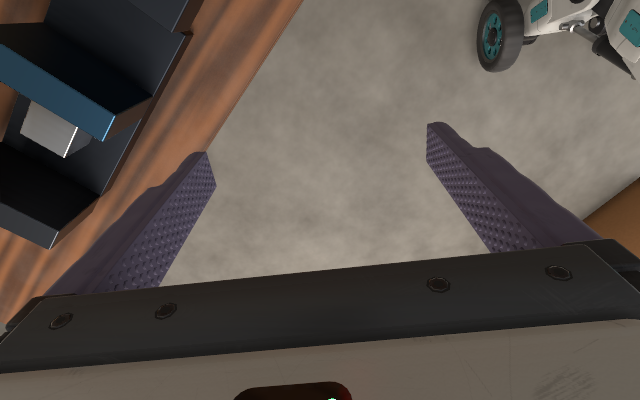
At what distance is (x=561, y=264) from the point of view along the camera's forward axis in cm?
7.2

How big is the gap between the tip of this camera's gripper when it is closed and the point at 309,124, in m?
1.121

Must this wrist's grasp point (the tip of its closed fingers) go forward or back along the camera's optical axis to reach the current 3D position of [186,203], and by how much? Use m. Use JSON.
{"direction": "back", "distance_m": 0.038}

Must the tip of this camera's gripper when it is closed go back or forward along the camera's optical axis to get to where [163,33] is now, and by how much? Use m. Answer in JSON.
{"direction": "forward", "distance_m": 0.175}

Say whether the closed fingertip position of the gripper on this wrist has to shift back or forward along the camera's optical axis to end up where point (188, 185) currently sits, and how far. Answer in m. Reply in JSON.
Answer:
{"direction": "back", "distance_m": 0.033}

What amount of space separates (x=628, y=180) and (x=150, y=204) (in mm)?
1851

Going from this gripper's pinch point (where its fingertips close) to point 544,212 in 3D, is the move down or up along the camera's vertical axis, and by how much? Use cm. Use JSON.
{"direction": "down", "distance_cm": 3.0}

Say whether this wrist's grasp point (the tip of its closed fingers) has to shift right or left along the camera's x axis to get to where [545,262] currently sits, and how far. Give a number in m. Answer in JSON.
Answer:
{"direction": "right", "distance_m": 0.050}

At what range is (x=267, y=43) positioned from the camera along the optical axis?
0.414 m

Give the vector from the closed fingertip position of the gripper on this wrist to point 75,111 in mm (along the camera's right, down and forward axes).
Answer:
(-234, -59, 126)

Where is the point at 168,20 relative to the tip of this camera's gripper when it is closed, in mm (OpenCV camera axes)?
(-144, -146, 125)

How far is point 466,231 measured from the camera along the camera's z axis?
1.536 meters

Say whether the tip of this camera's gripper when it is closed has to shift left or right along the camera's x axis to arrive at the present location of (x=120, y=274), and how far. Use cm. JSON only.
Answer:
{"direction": "left", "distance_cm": 6.4}

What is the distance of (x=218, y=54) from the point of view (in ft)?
1.378

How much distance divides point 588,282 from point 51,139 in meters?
0.484

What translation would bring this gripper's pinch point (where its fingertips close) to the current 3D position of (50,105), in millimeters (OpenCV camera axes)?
(-256, -64, 123)

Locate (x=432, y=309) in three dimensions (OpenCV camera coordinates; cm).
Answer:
(2.2, 2.1, 6.6)

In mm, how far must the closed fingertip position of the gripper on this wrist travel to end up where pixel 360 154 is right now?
1171

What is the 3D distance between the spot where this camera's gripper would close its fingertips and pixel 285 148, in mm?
1157

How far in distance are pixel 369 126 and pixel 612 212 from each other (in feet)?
3.527
